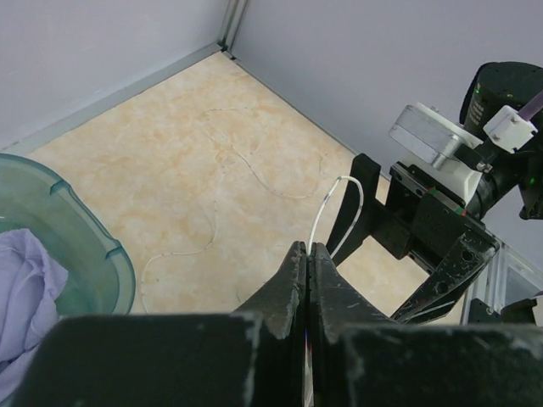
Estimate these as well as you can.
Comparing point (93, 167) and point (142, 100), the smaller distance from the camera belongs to point (93, 167).
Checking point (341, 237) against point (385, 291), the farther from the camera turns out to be point (385, 291).
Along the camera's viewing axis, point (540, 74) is 10 inches out.
